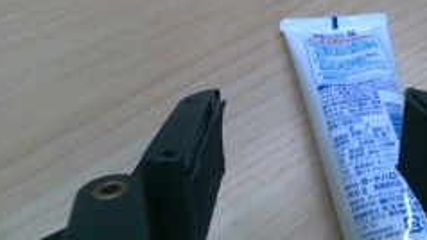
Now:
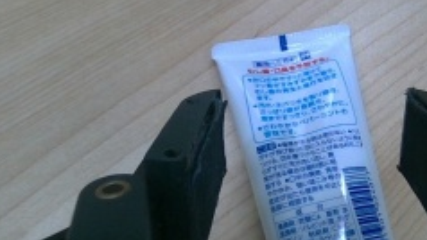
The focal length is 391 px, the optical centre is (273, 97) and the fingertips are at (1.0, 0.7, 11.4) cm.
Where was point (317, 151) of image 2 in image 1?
[364, 90]
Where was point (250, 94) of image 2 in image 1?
[310, 52]
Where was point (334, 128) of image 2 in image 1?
[377, 77]
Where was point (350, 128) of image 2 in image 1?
[389, 79]
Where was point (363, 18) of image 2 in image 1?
[395, 13]
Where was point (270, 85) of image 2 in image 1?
[325, 49]
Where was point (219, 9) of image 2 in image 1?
out of view
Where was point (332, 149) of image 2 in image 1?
[376, 90]
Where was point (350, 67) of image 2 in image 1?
[388, 41]
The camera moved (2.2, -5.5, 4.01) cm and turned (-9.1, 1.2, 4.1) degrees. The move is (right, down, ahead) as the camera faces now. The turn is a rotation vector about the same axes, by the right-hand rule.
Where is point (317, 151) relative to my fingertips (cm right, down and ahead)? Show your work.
In image 1: (364, 90)
Lens distortion: small
Without the rotation = (364, 90) rotated by (9.1, -1.2, -4.1) degrees = (354, 21)
Shift in y = 21 - 151 = -130 px
Pixels from centre = 21 - 97 = -76 px
Depth = (focal length · move down - pixels from centre · move ahead) / shift = (391 · (-5.5) - (-76) · 4.01) / (-130) = (-2150.5 - (-304.76)) / (-130) = -1845.74 / (-130) = 14.2 cm
Right of the camera = (x - centre x) · depth / focal length = (317 - 273) · 14.2 / 391 = 1.6 cm
Down from the camera = (y - centre y) · depth / focal length = (151 - 97) · 14.2 / 391 = 2.0 cm
Offset = (right, down, depth) - fingertips = (1.6, 2.0, 14.2) - (1.0, 0.7, 11.4) = (0.6, 1.3, 2.8) cm
Is that point where the fingertips would close? no
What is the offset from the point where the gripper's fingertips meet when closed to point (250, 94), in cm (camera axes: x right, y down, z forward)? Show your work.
In image 1: (310, 52)
Lens distortion: small
Without the rotation = (310, 52) rotated by (9.1, -1.2, -4.1) degrees = (297, -15)
Shift in y = -15 - 94 = -109 px
Pixels from centre = -15 - 97 = -112 px
Depth = (focal length · move down - pixels from centre · move ahead) / shift = (391 · (-5.5) - (-112) · 4.01) / (-109) = (-2150.5 - (-449.12)) / (-109) = -1701.38 / (-109) = 15.6 cm
Right of the camera = (x - centre x) · depth / focal length = (250 - 273) · 15.6 / 391 = -0.9 cm
Down from the camera = (y - centre y) · depth / focal length = (94 - 97) · 15.6 / 391 = -0.1 cm
Offset = (right, down, depth) - fingertips = (-0.9, -0.1, 15.6) - (1.0, 0.7, 11.4) = (-1.9, -0.8, 4.2) cm
Is that point where the fingertips would close? no
